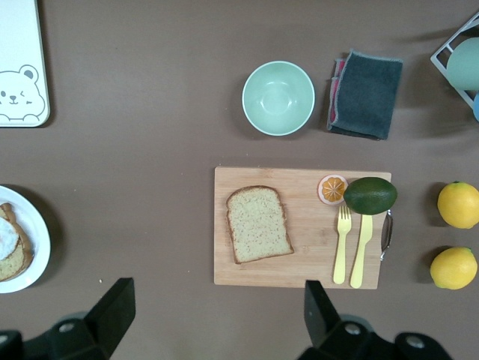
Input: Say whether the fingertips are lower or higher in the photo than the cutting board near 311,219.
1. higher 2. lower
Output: 2
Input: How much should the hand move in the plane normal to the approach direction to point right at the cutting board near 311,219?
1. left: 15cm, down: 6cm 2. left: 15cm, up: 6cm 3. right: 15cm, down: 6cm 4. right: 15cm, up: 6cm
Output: 3
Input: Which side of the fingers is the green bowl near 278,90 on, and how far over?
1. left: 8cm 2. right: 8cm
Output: 2
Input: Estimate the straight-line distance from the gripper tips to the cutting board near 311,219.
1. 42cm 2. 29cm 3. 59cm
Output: 1
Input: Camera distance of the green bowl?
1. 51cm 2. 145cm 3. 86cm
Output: 1
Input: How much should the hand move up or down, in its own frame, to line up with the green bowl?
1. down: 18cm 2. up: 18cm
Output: 2
